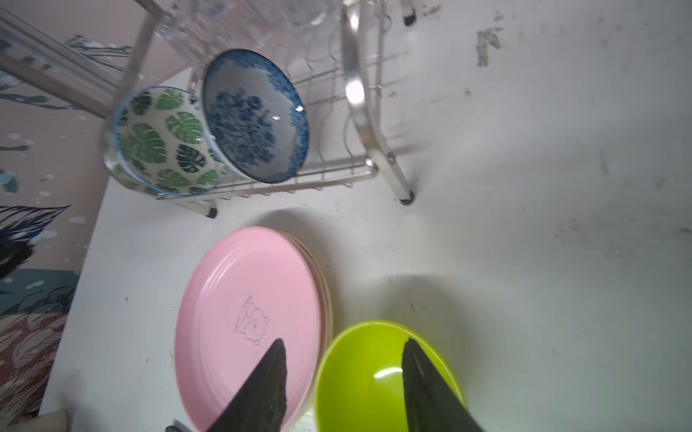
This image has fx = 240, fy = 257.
(1) Which side of the image would the lime bowl near 359,387 move toward on its way to the leaf bowl near 167,153, the left or the right?
Solution: left
(2) Someone wants to drag the lime bowl near 359,387 to the pink plate near 251,299. Do they drag it right or left in the picture?
Solution: left
(3) Relative to the leaf bowl near 167,153, where is the blue-white bowl near 253,110 along the camera's left/right, up/down and forward/back axes? Measure in cm.
Solution: right 12; up 4; back 4
(4) Okay, so there's the lime bowl near 359,387. Is the leaf bowl near 167,153 closer to the camera than that, or farther?
Solution: farther
(5) If the lime bowl near 359,387 were slid to the leaf bowl near 167,153, which way would it move in the image, down or up?
Solution: up
(6) Relative to the photo, should the pink plate near 251,299 be pushed down or up so it arrives at the blue-white bowl near 253,110?
Solution: up
